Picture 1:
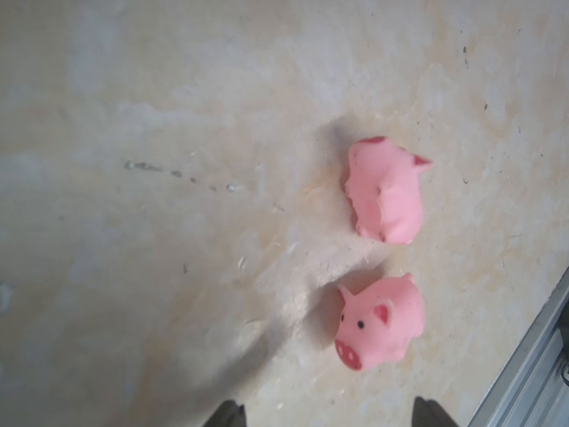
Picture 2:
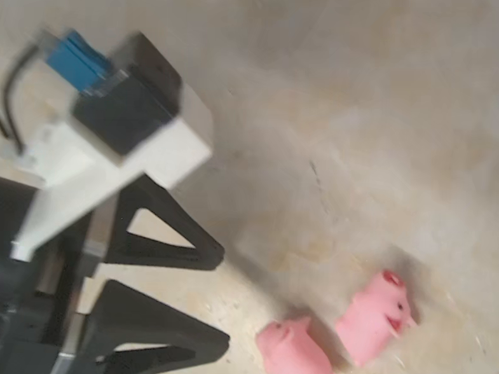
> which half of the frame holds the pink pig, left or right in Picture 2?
Right.
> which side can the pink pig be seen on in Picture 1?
Right.
